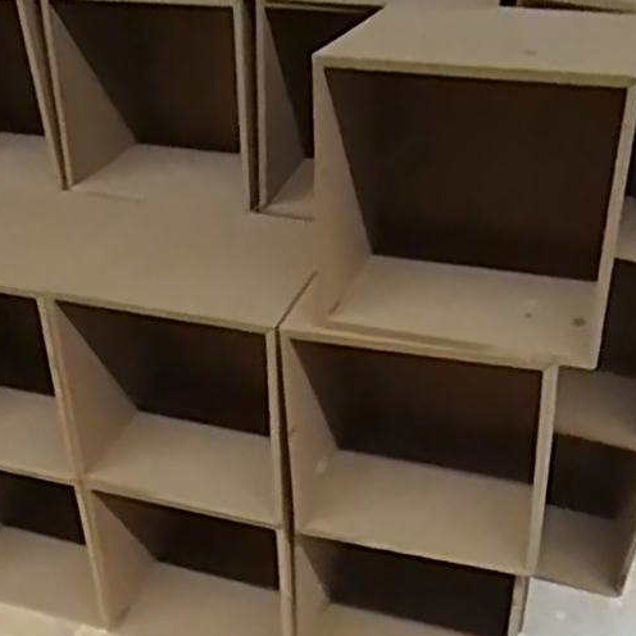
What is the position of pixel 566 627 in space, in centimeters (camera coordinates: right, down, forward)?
(14.4, 18.0, 50.9)

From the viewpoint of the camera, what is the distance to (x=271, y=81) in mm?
449

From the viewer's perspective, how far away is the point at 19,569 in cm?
55.6

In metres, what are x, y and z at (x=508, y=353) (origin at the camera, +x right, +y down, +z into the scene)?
(0.074, 0.014, 0.338)

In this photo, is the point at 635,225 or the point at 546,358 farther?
the point at 635,225

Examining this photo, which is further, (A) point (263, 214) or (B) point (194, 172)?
(B) point (194, 172)

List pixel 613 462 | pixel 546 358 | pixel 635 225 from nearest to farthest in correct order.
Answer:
pixel 546 358 → pixel 635 225 → pixel 613 462

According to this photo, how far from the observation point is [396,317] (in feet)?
1.191

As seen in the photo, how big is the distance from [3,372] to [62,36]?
0.631ft

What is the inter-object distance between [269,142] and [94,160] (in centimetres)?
13.0

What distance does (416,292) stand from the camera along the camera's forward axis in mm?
380

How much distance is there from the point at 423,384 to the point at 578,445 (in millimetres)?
181

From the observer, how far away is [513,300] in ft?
1.210

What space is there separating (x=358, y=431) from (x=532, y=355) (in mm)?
146

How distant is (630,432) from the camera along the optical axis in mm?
477

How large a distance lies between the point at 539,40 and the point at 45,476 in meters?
0.319

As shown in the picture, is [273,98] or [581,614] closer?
[273,98]

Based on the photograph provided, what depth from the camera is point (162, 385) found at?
497 mm

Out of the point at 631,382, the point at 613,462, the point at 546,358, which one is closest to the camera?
the point at 546,358

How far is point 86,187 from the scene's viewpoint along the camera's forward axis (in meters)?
0.500

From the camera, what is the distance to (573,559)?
1.805ft

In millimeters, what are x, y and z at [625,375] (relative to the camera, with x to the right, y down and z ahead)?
(177, 33, 502)

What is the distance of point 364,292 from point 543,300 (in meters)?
0.076
